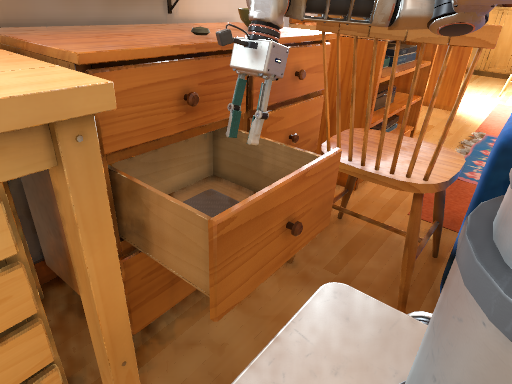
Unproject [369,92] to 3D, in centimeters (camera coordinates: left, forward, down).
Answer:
(-29.3, 92.4, -25.7)

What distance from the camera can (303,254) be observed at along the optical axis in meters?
1.40

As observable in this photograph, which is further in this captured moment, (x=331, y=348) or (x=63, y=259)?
(x=63, y=259)

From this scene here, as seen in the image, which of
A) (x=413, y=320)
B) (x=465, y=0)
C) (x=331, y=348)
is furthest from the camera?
(x=465, y=0)

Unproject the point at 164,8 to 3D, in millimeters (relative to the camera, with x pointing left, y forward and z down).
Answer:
(313, 1223, -628)

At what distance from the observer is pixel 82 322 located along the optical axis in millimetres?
1064

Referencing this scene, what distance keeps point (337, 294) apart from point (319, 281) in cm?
85.7

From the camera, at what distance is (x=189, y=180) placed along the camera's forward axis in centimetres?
105.2

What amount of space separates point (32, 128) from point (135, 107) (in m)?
0.25

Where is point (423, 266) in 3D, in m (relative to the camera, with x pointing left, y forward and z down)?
(-0.641, 1.370, 0.285)

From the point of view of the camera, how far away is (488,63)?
204.46 inches

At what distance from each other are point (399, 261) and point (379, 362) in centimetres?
111.9

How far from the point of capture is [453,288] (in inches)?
7.40

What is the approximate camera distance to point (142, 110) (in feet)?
2.39

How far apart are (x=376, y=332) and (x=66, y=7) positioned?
1105 mm

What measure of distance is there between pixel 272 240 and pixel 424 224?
117.6cm

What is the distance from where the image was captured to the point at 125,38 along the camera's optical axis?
795 mm

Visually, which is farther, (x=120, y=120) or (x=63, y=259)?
(x=63, y=259)

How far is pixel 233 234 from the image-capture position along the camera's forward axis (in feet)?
1.96

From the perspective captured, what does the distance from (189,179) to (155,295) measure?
33.5cm

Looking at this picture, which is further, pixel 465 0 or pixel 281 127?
pixel 281 127

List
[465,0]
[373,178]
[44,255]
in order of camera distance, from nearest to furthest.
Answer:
[465,0] < [373,178] < [44,255]

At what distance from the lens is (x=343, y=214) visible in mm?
1677
